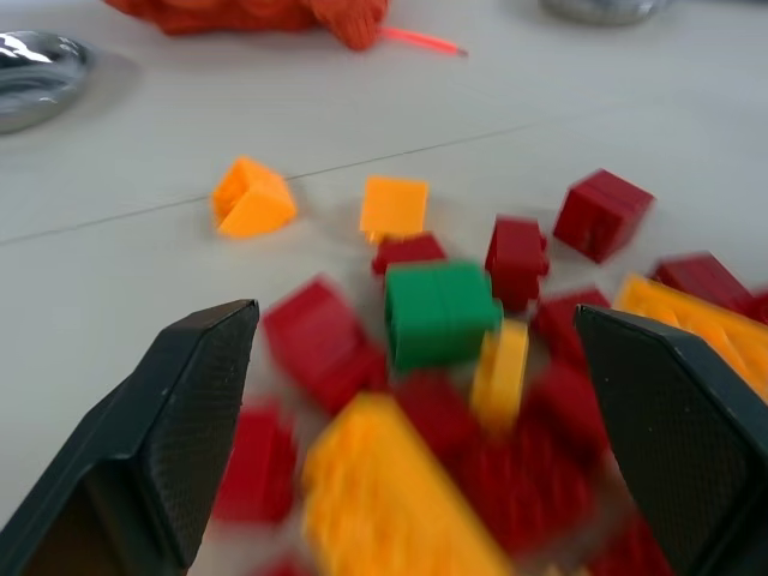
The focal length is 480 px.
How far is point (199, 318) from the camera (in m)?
0.085
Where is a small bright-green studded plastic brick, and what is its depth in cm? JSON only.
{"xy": [444, 309], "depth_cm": 18.3}
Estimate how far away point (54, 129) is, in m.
0.338
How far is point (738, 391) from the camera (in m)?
0.064
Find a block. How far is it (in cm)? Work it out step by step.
Position in the image: (604, 210)
Opposite edges: (579, 251), (620, 179)
Apparent size = sqrt((620 - 579)^2 + (251 - 179)^2) = 83 px
True size ≈ 4.0 cm
Distance from the camera = focal length * true size / apparent size = 480 * 4.0 / 83 = 23.1 cm
